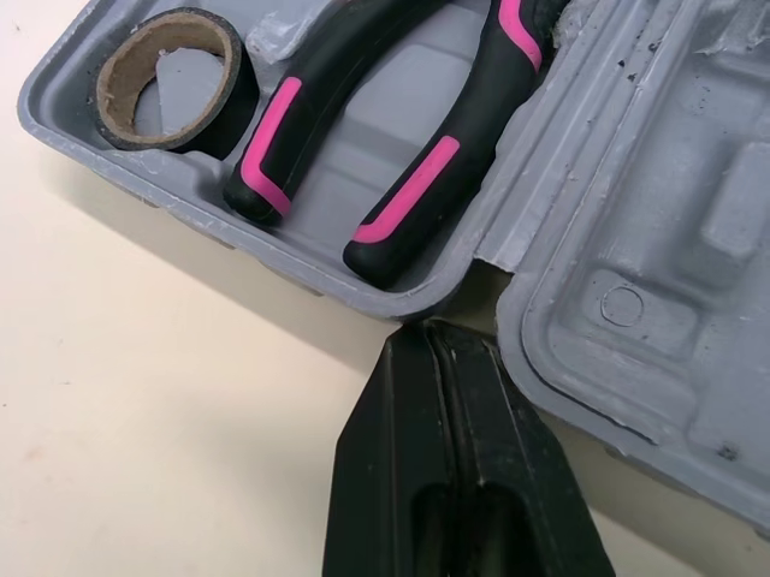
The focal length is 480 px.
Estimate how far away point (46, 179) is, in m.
0.14
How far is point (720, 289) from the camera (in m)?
0.09
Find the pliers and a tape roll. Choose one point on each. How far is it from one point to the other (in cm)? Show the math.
Pliers: at (351, 39), depth ~ 10.8 cm
Tape roll: at (126, 72), depth ~ 12.3 cm
Offset across the image ~ 6.0 cm
Depth offset = 12.3 - 10.8 = 1.5 cm
Distance = sqrt(offset across the image**2 + depth offset**2) = sqrt(6.0**2 + 1.5**2) = 6.2 cm
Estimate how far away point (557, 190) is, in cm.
8.2
